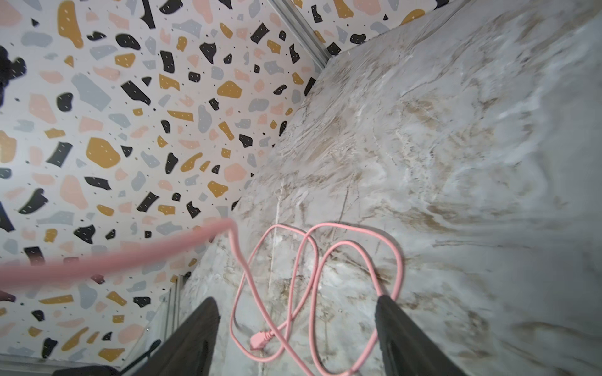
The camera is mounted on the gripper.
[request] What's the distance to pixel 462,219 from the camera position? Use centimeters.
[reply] about 17.0 centimeters
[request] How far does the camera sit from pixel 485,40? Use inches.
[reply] about 9.5 inches
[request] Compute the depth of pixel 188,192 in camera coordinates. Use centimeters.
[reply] about 56.6 centimeters
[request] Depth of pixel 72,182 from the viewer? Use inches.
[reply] about 18.1 inches
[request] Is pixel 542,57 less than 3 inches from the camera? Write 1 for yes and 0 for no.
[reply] 0
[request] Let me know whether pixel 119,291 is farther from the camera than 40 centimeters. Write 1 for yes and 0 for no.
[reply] 1
